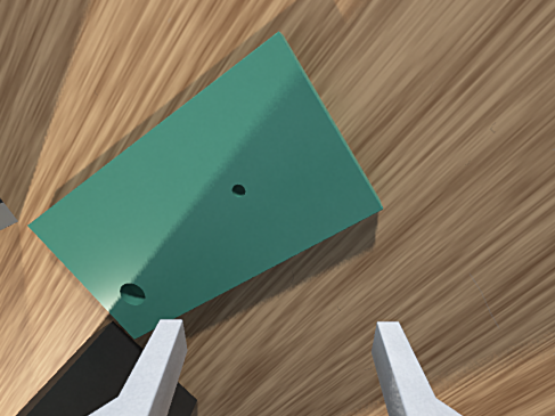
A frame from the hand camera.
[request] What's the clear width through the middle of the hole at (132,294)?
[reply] around 17 millimeters
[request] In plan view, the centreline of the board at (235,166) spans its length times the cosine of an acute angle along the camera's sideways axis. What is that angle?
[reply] around 34°
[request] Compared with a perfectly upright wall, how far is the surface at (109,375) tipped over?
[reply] around 0°
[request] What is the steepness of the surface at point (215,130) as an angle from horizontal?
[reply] around 0°
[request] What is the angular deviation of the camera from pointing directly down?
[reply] around 23°
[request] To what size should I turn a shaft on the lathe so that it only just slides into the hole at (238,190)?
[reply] around 8 millimeters
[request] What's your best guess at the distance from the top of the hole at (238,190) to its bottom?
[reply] around 7 millimeters
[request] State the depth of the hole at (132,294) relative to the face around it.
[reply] around 11 millimeters
